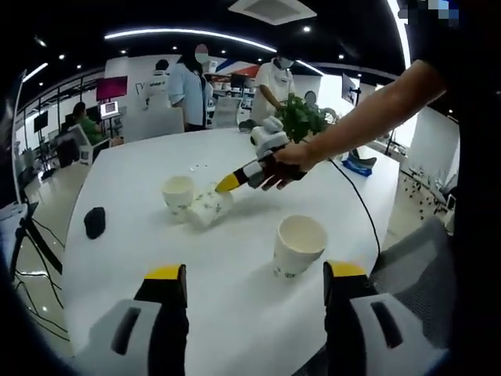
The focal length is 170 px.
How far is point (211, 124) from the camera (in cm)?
225.6
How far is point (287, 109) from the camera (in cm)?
78.6
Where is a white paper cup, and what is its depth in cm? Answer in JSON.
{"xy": [211, 205], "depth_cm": 32.1}
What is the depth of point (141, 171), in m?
0.518
